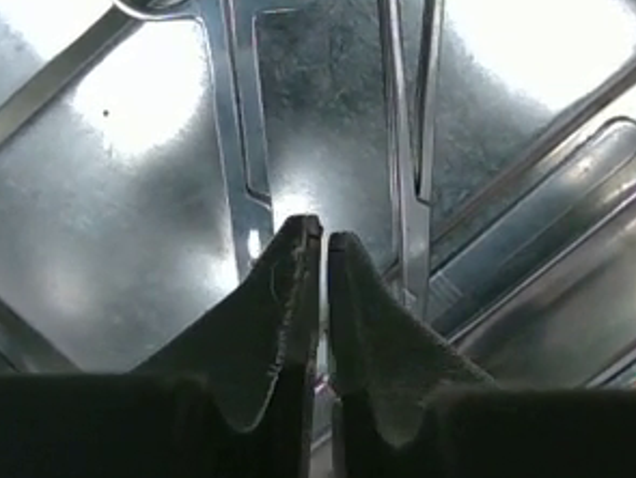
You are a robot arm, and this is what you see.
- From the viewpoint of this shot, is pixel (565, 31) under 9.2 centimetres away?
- no
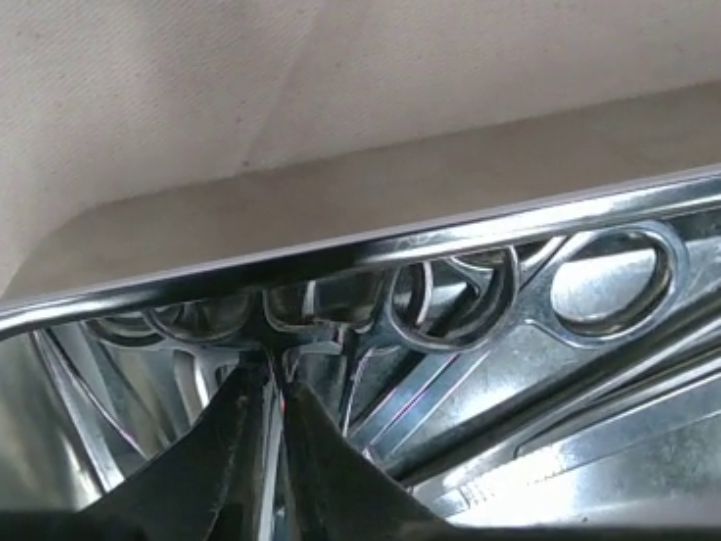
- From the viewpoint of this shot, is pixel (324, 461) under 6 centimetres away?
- no
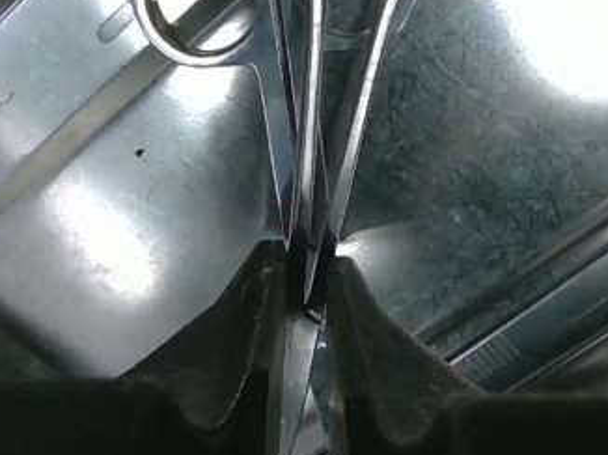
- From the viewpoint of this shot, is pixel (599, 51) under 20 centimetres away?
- yes
